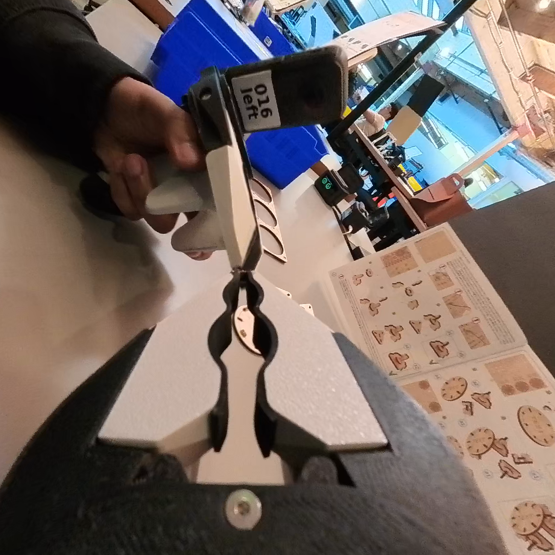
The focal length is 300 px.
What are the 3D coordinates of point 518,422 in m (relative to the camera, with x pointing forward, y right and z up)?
(0.324, 0.236, -0.148)

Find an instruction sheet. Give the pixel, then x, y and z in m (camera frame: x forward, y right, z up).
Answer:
[470, 388], at (0.353, 0.207, -0.126)

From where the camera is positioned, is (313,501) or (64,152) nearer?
(313,501)

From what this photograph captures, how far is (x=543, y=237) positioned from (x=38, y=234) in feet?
1.844

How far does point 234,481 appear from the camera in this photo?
0.597ft

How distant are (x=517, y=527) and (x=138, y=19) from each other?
0.884 metres

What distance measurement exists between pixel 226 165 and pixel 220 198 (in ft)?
0.058

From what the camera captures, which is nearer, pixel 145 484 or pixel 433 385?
pixel 145 484

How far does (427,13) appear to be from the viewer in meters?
5.626

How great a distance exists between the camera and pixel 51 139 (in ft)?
0.769

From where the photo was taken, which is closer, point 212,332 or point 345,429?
point 345,429

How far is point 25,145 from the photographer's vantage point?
0.215 metres

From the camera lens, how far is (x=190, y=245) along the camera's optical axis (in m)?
0.190

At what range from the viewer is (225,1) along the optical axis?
1.429m

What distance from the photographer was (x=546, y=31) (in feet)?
16.745

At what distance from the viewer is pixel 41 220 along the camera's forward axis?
18.9 centimetres

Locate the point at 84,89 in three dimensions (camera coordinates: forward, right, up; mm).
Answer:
(203, -135, 127)

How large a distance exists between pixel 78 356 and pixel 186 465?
0.417 ft
